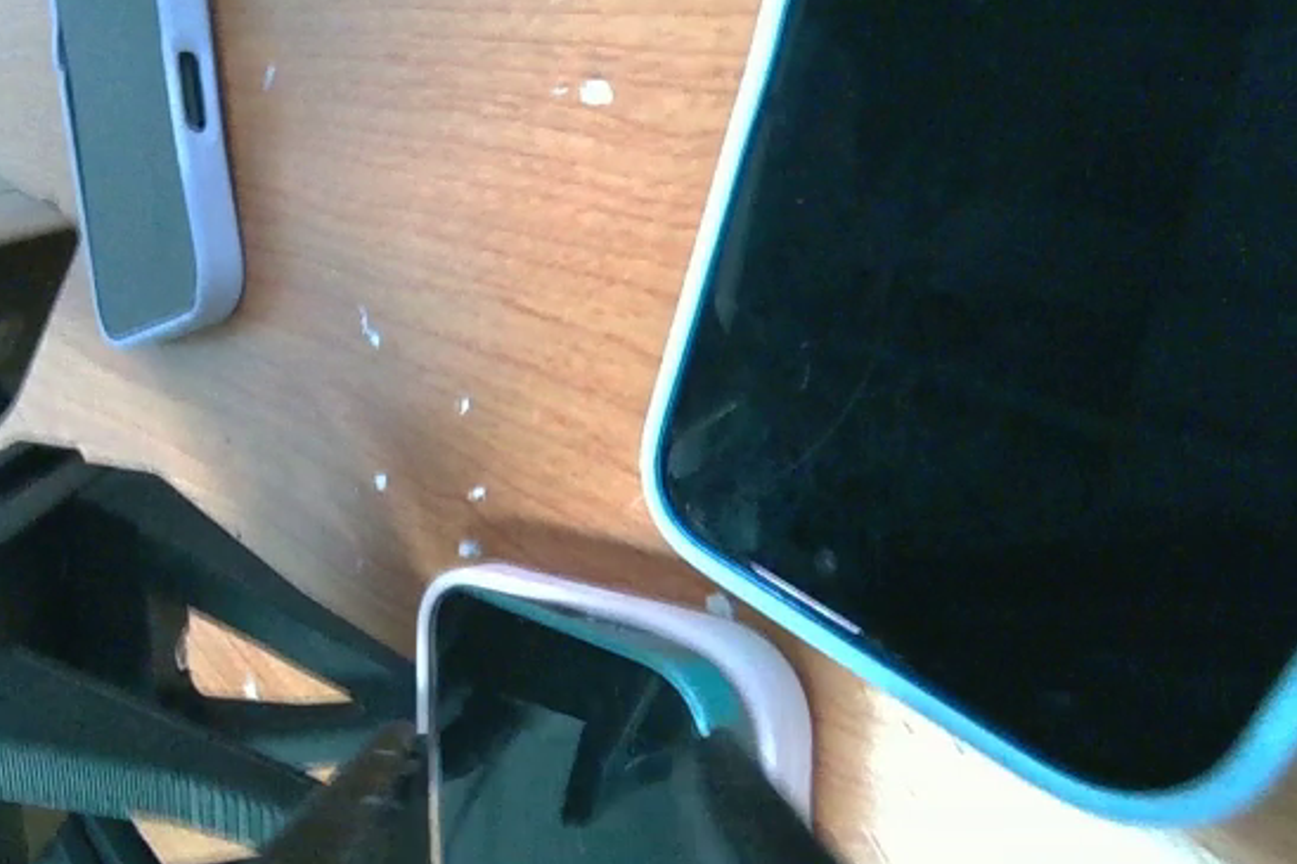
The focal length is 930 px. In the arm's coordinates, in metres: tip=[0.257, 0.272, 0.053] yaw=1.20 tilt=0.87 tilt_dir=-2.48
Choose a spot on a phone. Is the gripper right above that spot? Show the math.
Phone: at (136, 60)
Going straight down, the gripper lands at: (740, 686)
Offset right in the picture ~ -0.176 m
Offset up in the picture ~ 0.119 m
Picture right, in the arm's axes = (cos(yaw), sin(yaw)) = (cos(1.20), sin(1.20)) = (0.362, 0.932)
Picture up, in the arm's axes = (-sin(yaw), cos(yaw)) = (-0.932, 0.362)
Move = offset right * picture right + offset up * picture up = -0.176 * (0.362, 0.932) + 0.119 * (-0.932, 0.362) = (-0.175, -0.121) m
Goal = tip + move = (0.257, 0.272) + (-0.175, -0.121) = (0.082, 0.151) m
Length of the move = sqrt((-0.175)**2 + (-0.121)**2) = 0.213 m
Lined up (within 0.02 m)? 0.213 >= 0.02, so no
